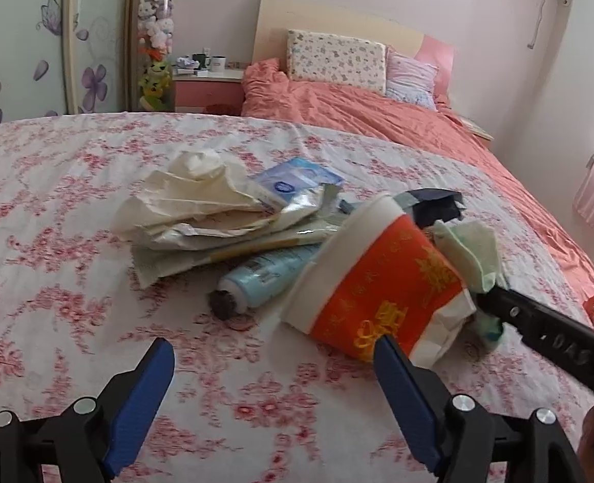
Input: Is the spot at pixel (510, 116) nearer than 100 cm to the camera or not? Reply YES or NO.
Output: NO.
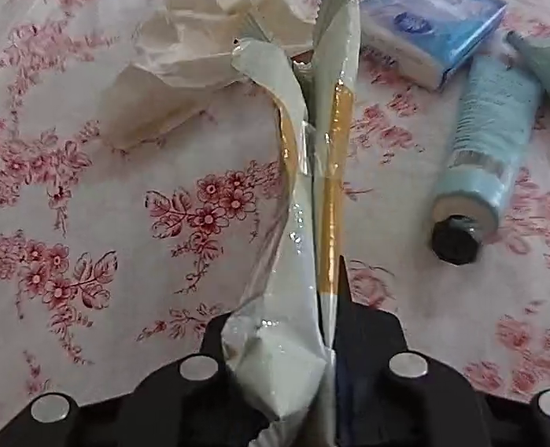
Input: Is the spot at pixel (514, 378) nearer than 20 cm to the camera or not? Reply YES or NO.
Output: YES.
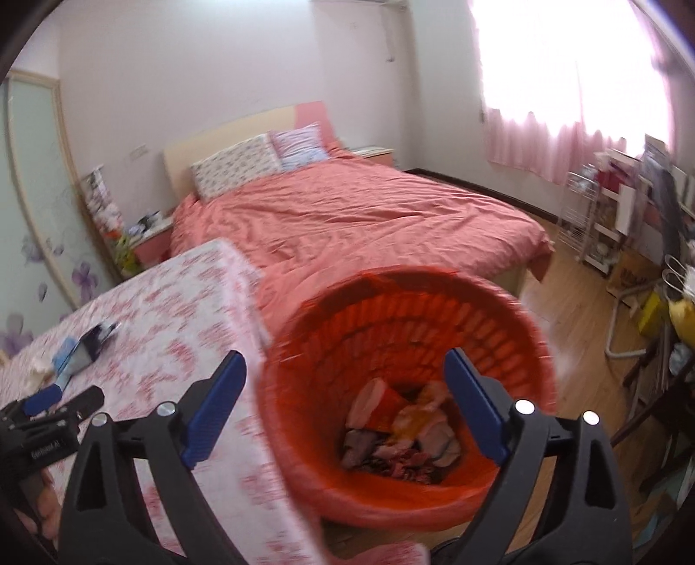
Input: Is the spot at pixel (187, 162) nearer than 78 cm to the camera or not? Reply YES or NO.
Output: NO.
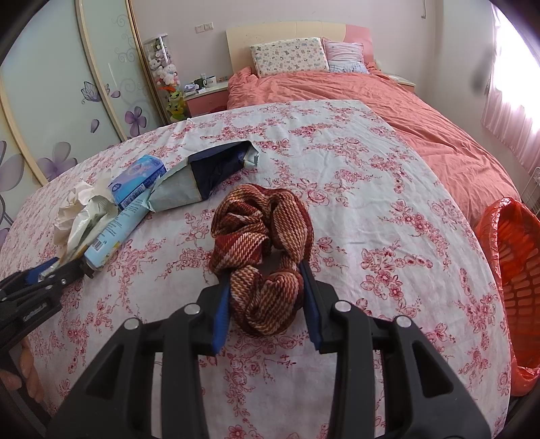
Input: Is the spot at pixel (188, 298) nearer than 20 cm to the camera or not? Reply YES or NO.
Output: YES.
